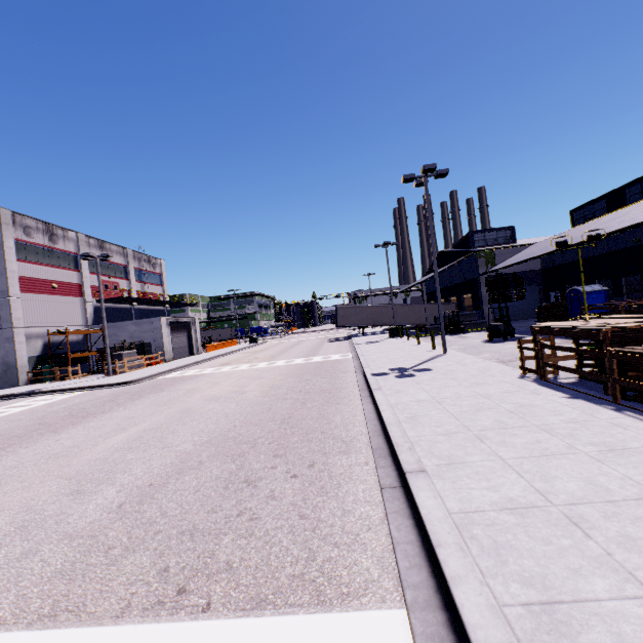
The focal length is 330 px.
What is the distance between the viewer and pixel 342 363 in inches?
810

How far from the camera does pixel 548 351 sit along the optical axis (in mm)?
15650

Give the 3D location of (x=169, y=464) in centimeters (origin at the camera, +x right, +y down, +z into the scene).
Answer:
(-341, 322, 742)

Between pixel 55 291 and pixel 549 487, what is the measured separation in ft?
131

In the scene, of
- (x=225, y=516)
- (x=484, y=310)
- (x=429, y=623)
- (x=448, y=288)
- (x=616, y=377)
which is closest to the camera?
(x=429, y=623)

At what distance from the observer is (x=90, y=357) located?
35.1 meters

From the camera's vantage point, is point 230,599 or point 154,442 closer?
point 230,599

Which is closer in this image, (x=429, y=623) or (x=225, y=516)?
(x=429, y=623)

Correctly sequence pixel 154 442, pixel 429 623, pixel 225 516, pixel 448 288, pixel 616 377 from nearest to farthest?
1. pixel 429 623
2. pixel 225 516
3. pixel 616 377
4. pixel 154 442
5. pixel 448 288

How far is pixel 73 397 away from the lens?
63.8 ft

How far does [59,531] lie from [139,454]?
10.2ft

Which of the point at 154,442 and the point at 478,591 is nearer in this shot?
the point at 478,591

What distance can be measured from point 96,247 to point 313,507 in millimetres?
43308

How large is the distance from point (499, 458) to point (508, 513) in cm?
151

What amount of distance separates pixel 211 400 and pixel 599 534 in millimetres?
12954

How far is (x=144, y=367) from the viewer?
101ft

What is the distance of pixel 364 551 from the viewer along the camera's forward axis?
395 cm

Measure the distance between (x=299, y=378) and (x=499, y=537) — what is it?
44.4 feet

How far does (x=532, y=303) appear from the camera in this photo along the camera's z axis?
110 ft

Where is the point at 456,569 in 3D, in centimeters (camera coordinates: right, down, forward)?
(130, 239, 315)

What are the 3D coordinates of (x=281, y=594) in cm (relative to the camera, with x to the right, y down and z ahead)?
(-42, 288, 347)

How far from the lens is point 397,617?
120 inches

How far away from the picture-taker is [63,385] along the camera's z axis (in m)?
24.5
